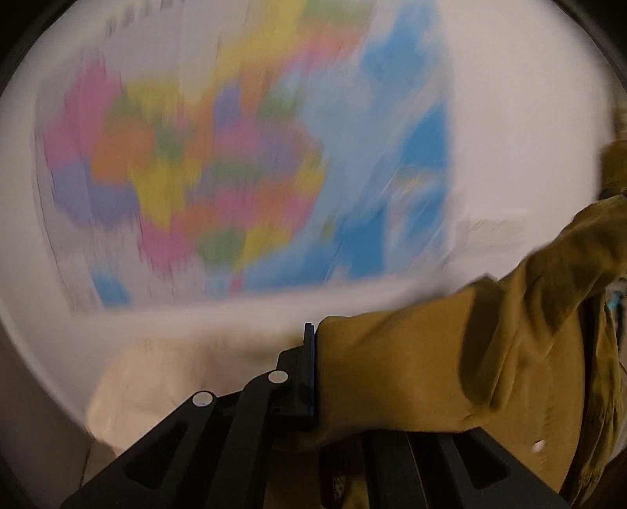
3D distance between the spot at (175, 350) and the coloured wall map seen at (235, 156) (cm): 35.1
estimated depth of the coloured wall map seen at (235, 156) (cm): 30.8
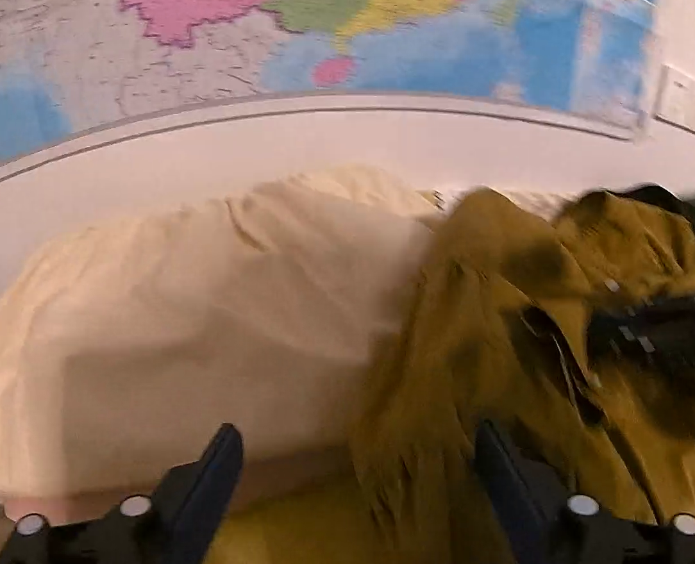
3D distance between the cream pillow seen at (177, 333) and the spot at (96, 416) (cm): 6.9
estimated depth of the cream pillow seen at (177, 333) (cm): 20.8
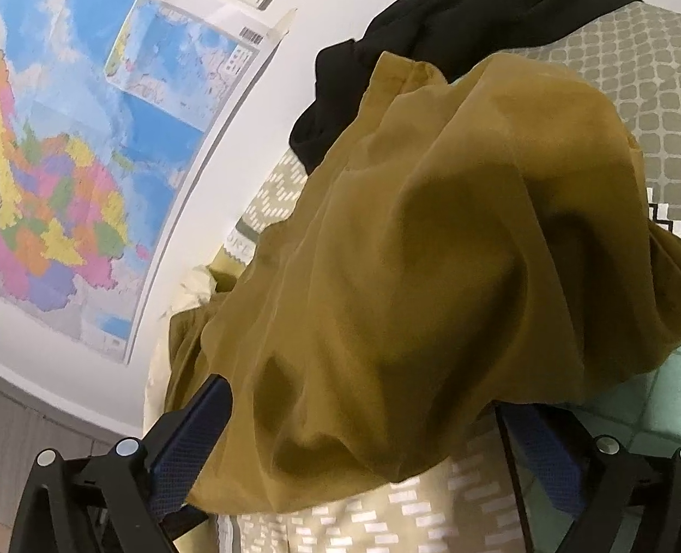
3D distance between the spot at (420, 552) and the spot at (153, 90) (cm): 51.6
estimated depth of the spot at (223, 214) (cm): 49.7
